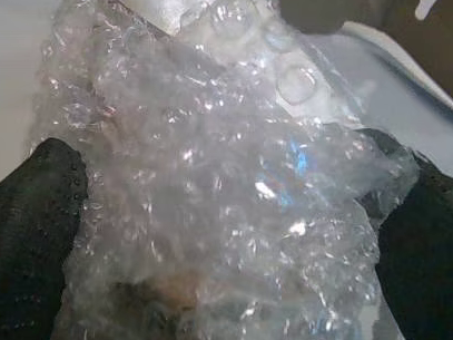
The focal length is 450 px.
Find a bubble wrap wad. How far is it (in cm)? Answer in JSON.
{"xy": [220, 274], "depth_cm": 6.9}
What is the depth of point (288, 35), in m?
0.099
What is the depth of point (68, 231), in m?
0.080
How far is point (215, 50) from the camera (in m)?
0.089
